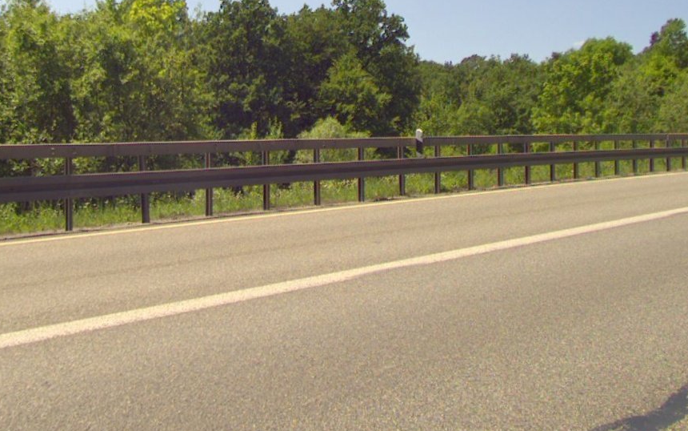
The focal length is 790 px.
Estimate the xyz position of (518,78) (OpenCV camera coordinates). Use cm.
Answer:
(1576, -1241, 7728)

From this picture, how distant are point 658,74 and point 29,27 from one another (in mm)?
46233

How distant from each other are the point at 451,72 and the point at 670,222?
211 ft

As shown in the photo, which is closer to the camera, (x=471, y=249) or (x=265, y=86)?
(x=471, y=249)

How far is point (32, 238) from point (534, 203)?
9253 millimetres

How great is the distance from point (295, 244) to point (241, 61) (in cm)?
6158

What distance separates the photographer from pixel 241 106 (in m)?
68.2

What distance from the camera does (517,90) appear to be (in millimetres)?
70035

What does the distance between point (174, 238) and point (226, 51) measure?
63459 mm

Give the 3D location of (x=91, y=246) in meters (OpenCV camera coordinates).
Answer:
(-2.88, 0.37, 8.85)

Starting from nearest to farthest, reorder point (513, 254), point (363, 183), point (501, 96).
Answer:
point (513, 254), point (363, 183), point (501, 96)

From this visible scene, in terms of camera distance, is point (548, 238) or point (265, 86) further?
point (265, 86)

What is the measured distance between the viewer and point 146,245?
911 centimetres

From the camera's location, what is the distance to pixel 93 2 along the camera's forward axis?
19.4 metres

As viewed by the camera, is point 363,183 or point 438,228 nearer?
point 438,228

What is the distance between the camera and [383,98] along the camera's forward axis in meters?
79.6

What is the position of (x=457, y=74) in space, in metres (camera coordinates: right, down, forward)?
(10.27, -12.61, 76.36)

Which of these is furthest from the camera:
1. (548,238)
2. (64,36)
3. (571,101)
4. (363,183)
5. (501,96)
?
(501,96)

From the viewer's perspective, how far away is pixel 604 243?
34.2ft

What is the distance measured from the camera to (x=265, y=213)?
12.4 m

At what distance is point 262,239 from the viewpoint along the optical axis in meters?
9.79

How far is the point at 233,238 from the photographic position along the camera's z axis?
9.92 metres

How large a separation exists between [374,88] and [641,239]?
221ft
